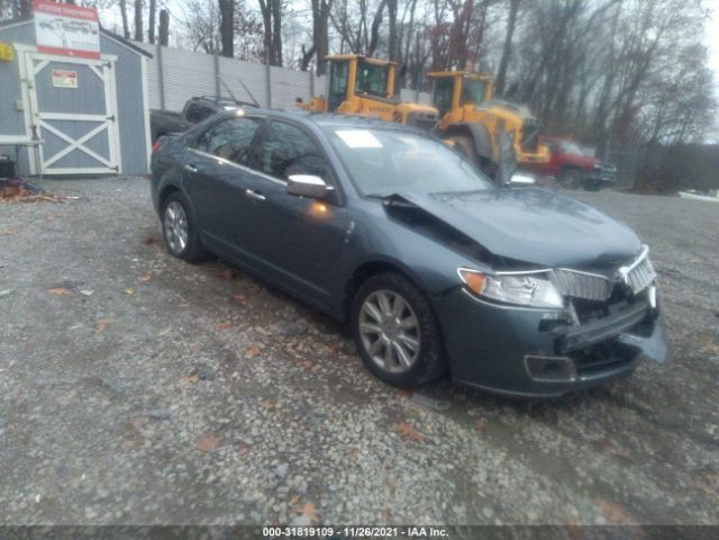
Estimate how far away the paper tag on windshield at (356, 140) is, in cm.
422.7
